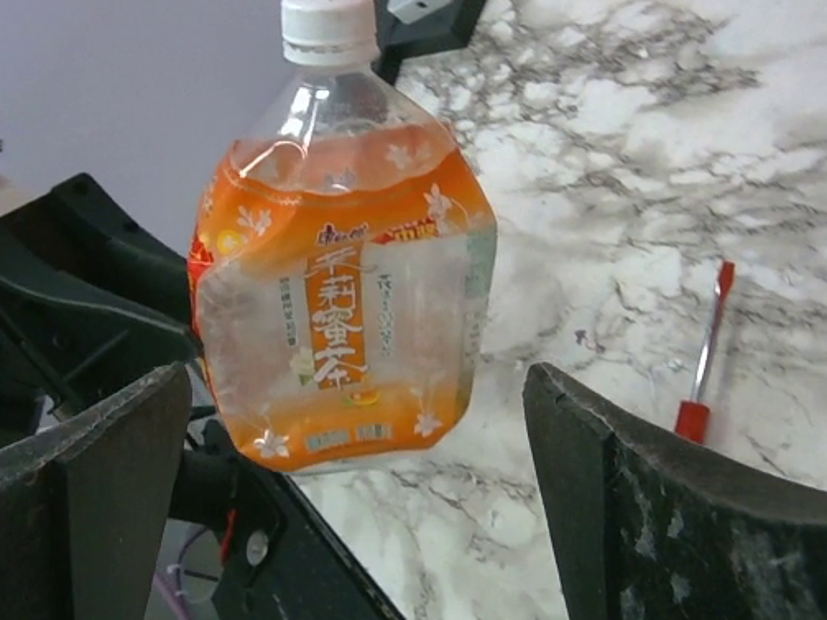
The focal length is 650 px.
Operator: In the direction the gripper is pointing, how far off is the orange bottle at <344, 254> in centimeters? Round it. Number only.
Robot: 7
